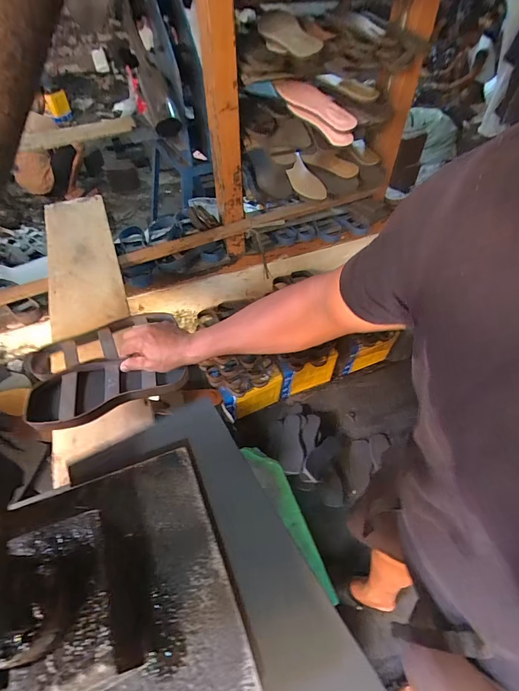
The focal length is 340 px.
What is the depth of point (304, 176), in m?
1.033
